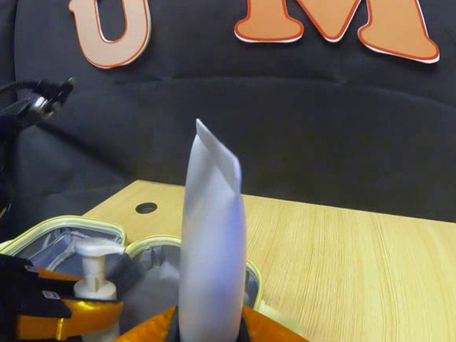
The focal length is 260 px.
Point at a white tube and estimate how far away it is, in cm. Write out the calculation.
Pixel: (212, 255)
Opposite edges: (181, 248), (245, 250)
Apparent span = √((245 − 181)² + (250 − 248)²) = 64 px
Actual span ≈ 2.6 cm
Distance = focal length × actual span ÷ apparent span = 260 × 2.6 ÷ 64 = 10.6 cm
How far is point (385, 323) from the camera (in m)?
0.26
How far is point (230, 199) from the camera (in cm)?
9.7
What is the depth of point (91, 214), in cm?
62.4
